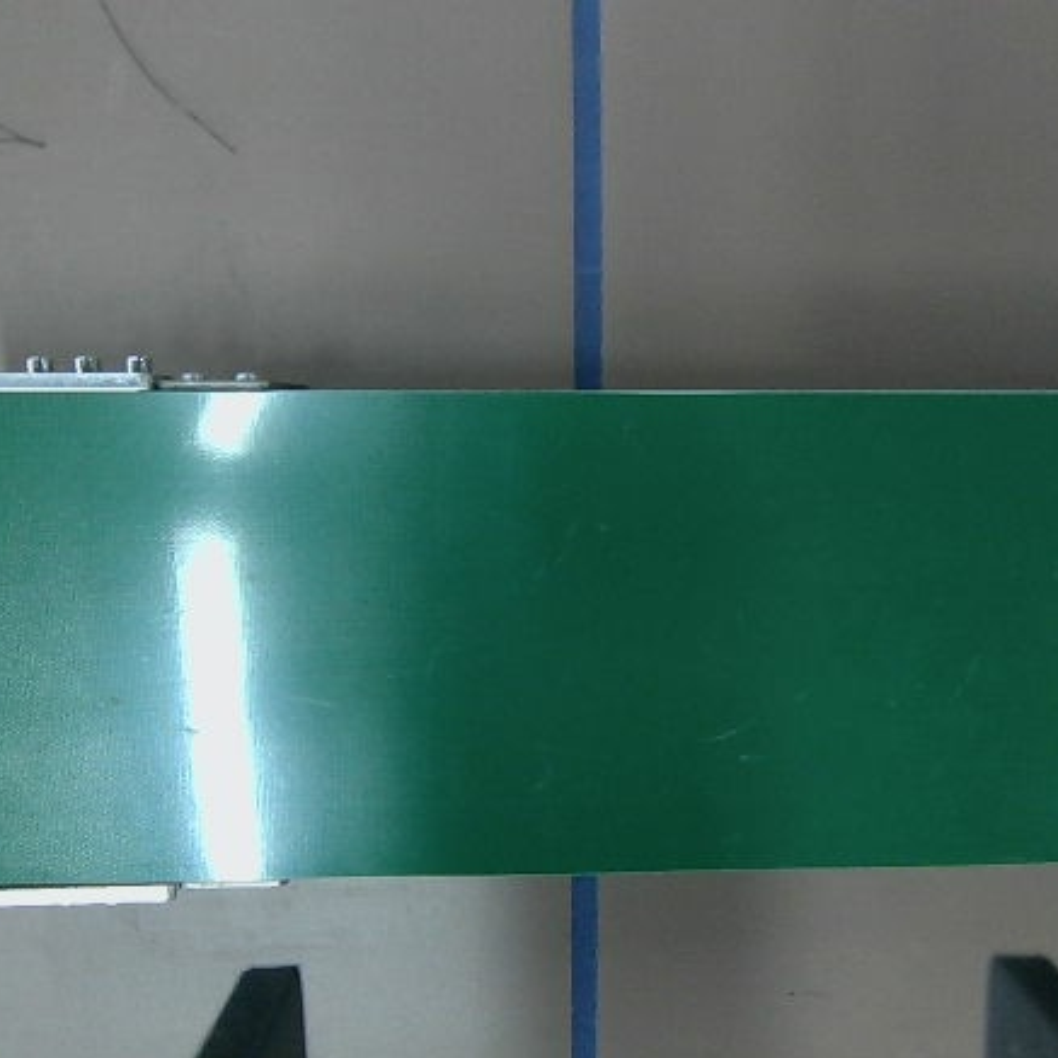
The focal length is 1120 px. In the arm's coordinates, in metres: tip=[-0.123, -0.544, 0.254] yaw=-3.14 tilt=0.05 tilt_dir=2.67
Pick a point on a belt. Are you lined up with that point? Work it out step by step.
Belt: at (616, 633)
Going straight down, the gripper lands at: (562, 691)
Offset right in the image ≈ 0.017 m
Offset up in the image ≈ 0.018 m
Image right, in the arm's axes = (cos(yaw), sin(yaw)) = (cos(-3.14), sin(-3.14)) = (-1.000, -0.002)
Image up, in the arm's axes = (-sin(yaw), cos(yaw)) = (0.002, -1.000)
Move = offset right * image right + offset up * image up = 0.017 * (-1.000, -0.002) + 0.018 * (0.002, -1.000) = (-0.017, -0.018) m
New position = tip + move = (-0.123, -0.544) + (-0.017, -0.018) = (-0.140, -0.562) m
Distance to move = sqrt((-0.017)^2 + (-0.018)^2) = 0.025 m
Lined up (within 0.02 m)? 0.025 >= 0.02, so no
